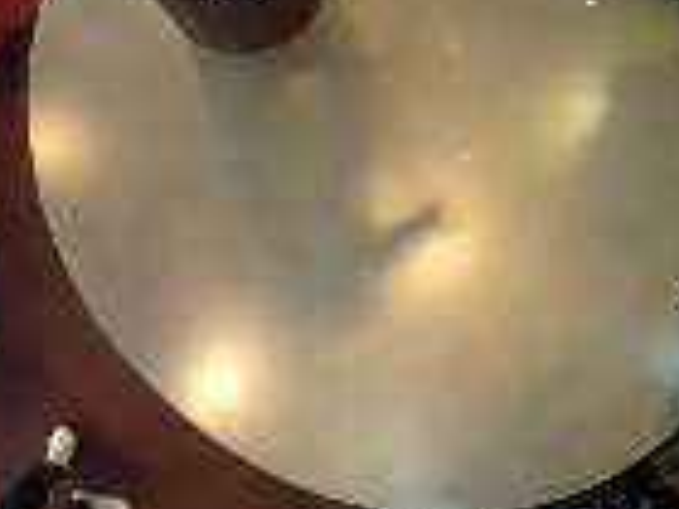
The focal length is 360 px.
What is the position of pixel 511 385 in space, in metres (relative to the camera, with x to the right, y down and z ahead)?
(0.155, 0.113, 0.292)

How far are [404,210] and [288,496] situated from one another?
129.3 cm

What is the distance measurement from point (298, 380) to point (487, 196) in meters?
0.212

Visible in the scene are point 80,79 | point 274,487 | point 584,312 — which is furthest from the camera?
point 274,487

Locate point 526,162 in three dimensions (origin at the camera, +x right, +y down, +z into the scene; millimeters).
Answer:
(149, -76, 272)

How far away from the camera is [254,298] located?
0.903 feet

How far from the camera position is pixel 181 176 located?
10.35 inches

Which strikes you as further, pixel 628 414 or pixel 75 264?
pixel 628 414

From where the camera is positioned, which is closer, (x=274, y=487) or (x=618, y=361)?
(x=618, y=361)

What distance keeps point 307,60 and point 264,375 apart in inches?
9.85

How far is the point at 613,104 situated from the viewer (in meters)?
0.268

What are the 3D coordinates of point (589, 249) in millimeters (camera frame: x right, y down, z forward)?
(217, -9, 281)

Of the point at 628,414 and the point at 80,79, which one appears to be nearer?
the point at 80,79

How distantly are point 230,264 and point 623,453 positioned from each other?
0.460 metres

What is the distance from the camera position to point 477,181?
0.272 meters

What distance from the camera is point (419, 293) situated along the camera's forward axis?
0.918 ft

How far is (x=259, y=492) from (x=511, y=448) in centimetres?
117.7

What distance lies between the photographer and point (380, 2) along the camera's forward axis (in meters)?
0.255

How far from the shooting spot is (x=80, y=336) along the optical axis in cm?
104.4

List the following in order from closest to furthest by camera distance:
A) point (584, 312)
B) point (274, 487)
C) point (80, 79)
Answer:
1. point (80, 79)
2. point (584, 312)
3. point (274, 487)

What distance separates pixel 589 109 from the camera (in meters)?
0.269

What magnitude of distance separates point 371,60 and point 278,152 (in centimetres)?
9.9

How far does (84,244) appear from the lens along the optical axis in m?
0.264
